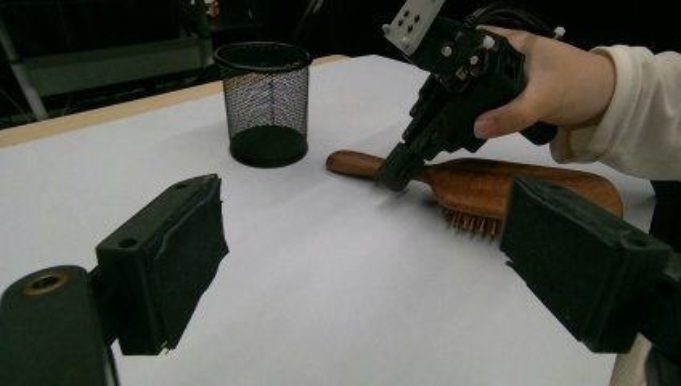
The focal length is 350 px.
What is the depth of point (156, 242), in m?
0.068
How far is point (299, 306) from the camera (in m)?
0.220
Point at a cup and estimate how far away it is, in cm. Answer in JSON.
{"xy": [265, 139], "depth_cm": 32.7}
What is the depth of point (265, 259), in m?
0.249
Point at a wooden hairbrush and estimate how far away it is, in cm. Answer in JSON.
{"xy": [469, 180], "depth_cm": 28.4}
